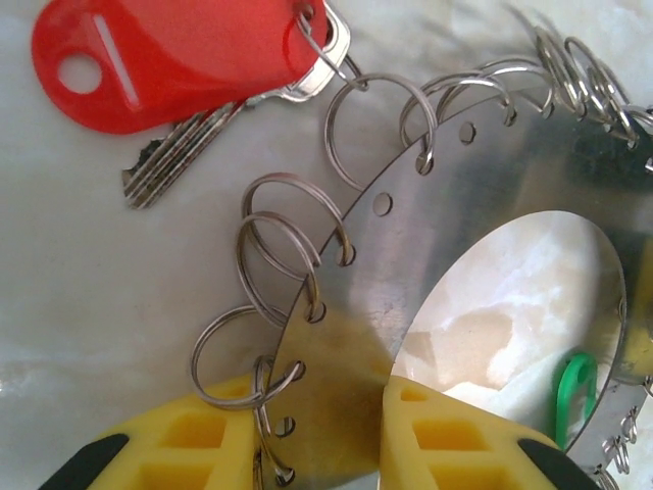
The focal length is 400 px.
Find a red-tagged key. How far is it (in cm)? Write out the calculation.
Location: (173, 56)
Endpoints: (34, 67), (310, 67)
Size in pixels = 310 − 34 = 276 px
Actual size ≈ 4.5 cm
Depth = focal length × actual size / size in pixels = 400 × 4.5 / 276 = 6.5 cm
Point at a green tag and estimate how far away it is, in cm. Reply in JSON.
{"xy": [574, 389], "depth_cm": 13.7}
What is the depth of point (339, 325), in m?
0.08
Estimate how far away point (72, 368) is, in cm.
7.5
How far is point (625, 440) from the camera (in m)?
0.15
